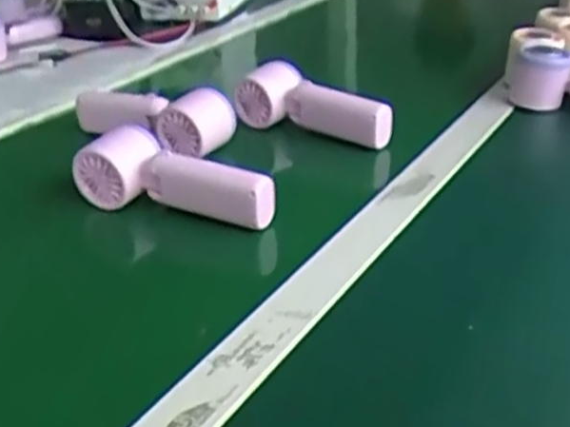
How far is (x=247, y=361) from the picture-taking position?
0.43 metres

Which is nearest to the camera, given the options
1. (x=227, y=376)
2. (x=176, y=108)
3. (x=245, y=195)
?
(x=227, y=376)

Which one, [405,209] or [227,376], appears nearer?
[227,376]

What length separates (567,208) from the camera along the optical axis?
2.057 ft

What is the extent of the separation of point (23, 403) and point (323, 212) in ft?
1.20

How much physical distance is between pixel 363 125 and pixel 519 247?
19.0 centimetres

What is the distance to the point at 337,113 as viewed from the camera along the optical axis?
2.377 ft

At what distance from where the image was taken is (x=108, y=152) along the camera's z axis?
0.60 m

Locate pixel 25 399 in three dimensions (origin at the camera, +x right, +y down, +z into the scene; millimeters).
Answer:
(-264, 190, 759)

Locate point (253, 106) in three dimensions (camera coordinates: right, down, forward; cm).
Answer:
(-3.3, -11.1, 77.9)

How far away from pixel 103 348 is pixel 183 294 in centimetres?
12.5

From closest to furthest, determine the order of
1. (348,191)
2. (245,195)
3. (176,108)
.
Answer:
1. (245,195)
2. (176,108)
3. (348,191)

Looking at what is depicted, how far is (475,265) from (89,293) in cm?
35.5

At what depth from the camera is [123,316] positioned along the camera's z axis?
67.9 centimetres

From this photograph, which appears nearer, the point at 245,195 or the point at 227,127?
the point at 245,195

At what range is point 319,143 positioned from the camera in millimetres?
758

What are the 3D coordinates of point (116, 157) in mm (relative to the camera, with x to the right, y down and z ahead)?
(-135, -45, 603)

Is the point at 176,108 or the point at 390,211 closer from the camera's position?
the point at 390,211

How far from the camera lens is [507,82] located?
0.87 meters

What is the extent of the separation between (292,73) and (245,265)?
0.866 ft

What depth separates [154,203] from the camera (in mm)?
619

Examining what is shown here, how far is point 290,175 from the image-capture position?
807 mm

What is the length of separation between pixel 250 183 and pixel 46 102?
46.4cm
